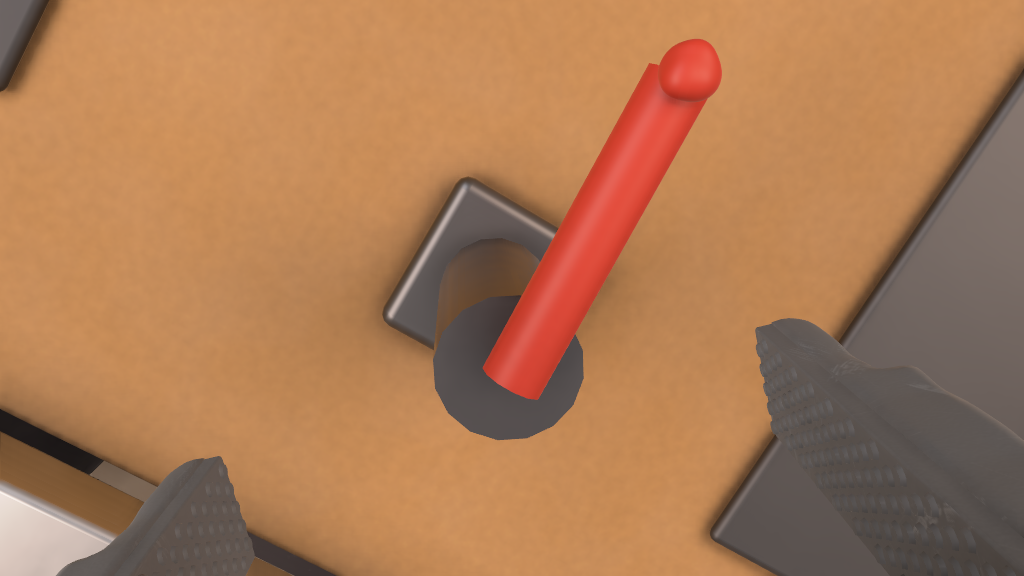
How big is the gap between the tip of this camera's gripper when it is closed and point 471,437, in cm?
20.3

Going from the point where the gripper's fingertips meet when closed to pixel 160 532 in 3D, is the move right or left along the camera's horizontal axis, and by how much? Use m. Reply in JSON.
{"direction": "left", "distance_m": 0.057}

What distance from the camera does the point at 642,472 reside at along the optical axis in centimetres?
39.1

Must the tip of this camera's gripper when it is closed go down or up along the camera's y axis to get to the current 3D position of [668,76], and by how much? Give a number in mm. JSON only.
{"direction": "up", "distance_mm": 84}

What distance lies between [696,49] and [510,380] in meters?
0.096

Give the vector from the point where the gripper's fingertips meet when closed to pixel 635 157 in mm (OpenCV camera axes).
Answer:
(34, -65, 42)

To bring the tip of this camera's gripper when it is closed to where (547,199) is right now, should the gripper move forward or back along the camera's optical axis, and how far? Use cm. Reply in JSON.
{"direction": "forward", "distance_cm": 18.0}

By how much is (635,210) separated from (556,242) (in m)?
0.022

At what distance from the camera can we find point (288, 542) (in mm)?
388

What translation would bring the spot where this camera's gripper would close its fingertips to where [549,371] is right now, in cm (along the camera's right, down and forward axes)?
(1.3, -1.0, 5.5)

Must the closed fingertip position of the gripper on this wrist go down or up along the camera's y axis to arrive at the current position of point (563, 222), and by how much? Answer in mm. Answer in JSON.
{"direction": "up", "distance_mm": 50}

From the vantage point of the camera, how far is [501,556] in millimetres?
396

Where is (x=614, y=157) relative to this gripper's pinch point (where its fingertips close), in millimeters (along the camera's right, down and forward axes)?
(29, -66, 44)

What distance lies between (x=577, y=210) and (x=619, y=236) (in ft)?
0.042

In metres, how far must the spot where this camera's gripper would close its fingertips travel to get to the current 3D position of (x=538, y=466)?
0.210

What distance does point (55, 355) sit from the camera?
365 millimetres

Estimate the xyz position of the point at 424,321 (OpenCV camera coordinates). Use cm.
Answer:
(-3.5, 1.4, 35.8)

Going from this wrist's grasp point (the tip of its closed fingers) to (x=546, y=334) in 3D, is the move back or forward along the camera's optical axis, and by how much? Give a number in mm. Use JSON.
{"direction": "forward", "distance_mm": 50}

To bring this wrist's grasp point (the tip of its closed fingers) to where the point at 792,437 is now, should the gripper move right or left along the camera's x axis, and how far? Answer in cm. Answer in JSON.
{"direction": "right", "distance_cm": 5.5}

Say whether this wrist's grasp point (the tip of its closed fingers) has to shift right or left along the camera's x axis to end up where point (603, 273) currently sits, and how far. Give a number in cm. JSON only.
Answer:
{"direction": "right", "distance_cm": 2.7}
